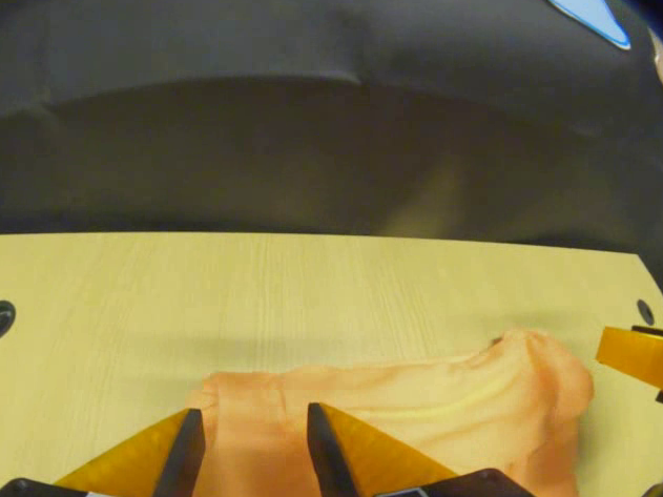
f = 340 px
Q: is the orange shirt at (409,410) further away than 54 cm from cam
A: no
Q: whats closer to the camera the black cloth wall at (252,138) or the spot at pixel (131,455)
Answer in a sentence.
A: Of the black cloth wall at (252,138) and the spot at pixel (131,455), the lower depth value goes to the spot at pixel (131,455).
Q: What's the length of the vector from the black cloth wall at (252,138) to the pale wooden table at (126,306)? Round it. Answer in a sentence.
A: A straight line from the black cloth wall at (252,138) to the pale wooden table at (126,306) would be 22 cm long.
